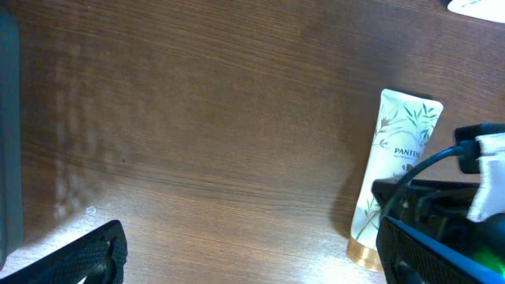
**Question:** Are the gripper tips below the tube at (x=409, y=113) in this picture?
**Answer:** yes

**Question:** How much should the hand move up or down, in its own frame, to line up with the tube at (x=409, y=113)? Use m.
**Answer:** down: 0.028 m

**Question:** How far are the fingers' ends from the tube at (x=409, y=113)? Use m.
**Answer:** 0.279 m

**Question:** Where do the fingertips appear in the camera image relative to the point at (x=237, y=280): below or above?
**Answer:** above

